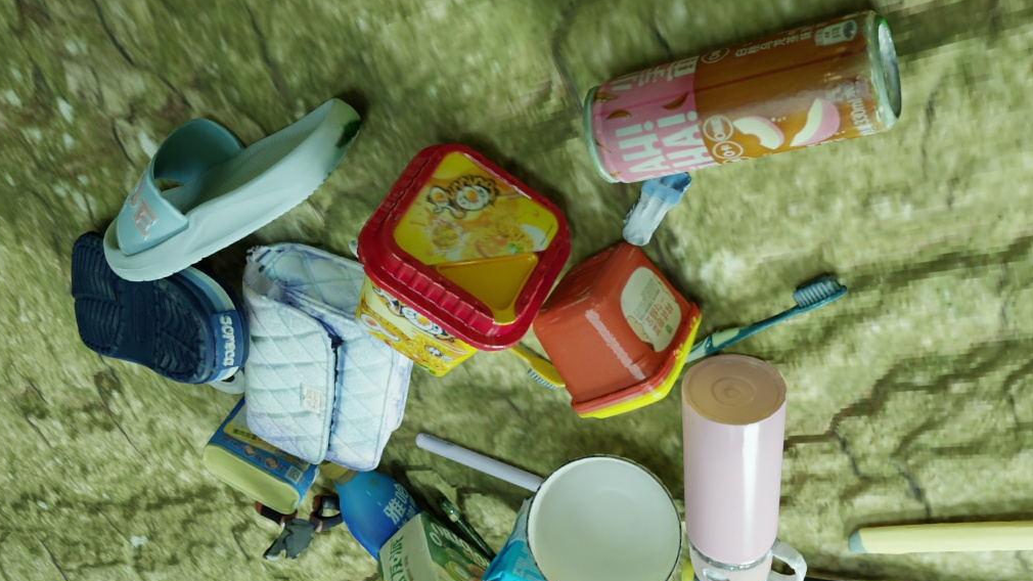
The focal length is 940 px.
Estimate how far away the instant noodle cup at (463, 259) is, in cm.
60.8
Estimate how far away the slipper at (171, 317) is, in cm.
76.2
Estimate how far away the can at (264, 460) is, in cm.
85.3
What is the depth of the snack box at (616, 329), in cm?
58.8
